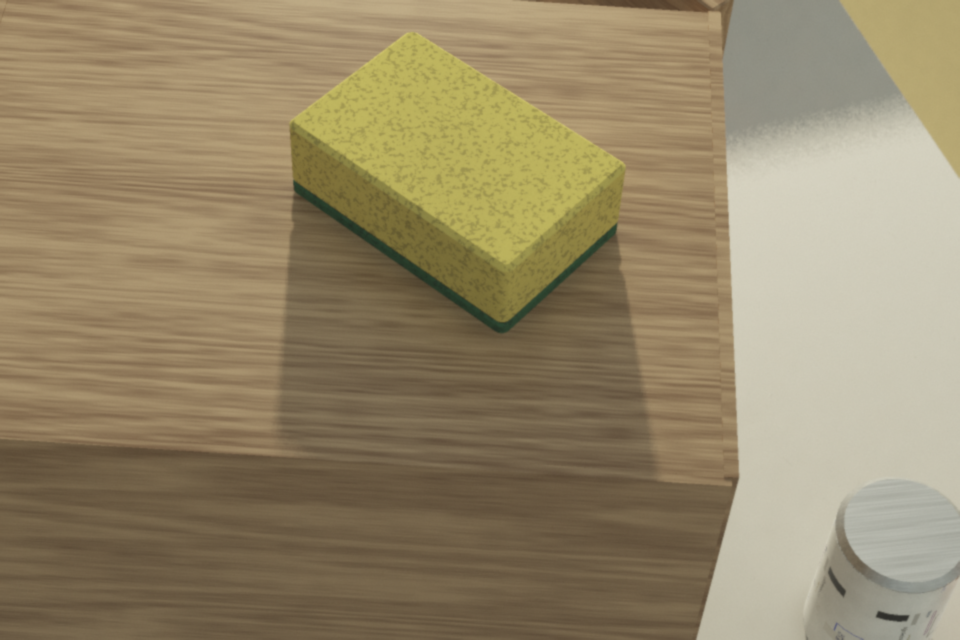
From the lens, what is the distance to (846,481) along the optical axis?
1.153 m

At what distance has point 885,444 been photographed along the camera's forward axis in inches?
46.11

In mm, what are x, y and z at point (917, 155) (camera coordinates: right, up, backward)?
(317, 119, -1330)

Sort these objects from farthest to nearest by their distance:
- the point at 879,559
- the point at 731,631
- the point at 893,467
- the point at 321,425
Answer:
the point at 893,467 > the point at 731,631 > the point at 879,559 > the point at 321,425

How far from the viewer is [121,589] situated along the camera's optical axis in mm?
739

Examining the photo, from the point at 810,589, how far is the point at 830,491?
0.305 feet

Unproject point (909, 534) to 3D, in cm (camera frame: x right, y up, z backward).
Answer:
(23.4, -11.7, -100.0)

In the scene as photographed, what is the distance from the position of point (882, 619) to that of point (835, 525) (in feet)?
0.190

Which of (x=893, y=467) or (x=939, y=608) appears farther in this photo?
(x=893, y=467)

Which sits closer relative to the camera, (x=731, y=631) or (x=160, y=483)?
(x=160, y=483)

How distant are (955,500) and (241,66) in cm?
58.4

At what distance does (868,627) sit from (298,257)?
46.0cm

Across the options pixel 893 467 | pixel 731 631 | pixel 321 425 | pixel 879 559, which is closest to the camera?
pixel 321 425

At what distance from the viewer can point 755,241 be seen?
1273 mm

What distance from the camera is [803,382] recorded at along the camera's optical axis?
1199 mm

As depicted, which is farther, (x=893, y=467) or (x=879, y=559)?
(x=893, y=467)

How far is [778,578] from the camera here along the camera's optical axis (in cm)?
110.7

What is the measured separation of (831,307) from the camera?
1239mm

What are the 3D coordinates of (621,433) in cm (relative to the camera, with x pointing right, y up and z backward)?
(5.2, -4.1, -66.9)

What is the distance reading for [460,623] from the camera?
0.746 m

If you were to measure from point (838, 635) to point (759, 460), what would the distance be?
0.151 m

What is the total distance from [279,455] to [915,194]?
765 millimetres

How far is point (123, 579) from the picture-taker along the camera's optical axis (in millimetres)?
733
